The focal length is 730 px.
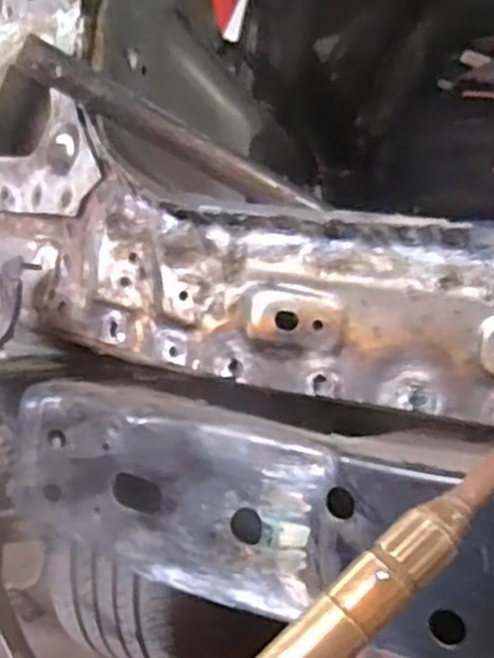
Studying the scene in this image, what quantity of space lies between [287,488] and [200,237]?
0.168m

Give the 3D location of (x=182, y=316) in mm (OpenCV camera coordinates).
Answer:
(-41, -6, 473)

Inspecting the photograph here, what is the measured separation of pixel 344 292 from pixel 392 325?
0.110 ft

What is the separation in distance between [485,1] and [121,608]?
1819 mm

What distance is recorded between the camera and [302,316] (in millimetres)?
427

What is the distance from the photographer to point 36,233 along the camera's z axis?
1.951ft

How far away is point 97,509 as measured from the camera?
1.588 ft

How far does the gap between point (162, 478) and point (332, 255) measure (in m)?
0.173

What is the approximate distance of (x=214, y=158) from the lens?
21.47 inches

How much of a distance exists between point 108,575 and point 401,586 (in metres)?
0.924

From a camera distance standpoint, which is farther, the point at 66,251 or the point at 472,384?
the point at 66,251

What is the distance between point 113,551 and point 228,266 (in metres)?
0.201

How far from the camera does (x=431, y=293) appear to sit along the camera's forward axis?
39.8cm

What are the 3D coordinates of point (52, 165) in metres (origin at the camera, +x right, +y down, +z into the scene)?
(-0.149, -0.123, 0.578)

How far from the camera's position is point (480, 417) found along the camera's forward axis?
0.389 meters

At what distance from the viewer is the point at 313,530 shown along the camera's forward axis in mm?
408

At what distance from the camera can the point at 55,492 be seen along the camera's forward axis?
505 mm

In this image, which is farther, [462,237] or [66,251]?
[66,251]

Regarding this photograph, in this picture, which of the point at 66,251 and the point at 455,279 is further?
the point at 66,251

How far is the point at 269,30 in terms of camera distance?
4.723 ft

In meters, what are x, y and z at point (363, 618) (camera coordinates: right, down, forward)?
(0.046, 0.115, 0.278)
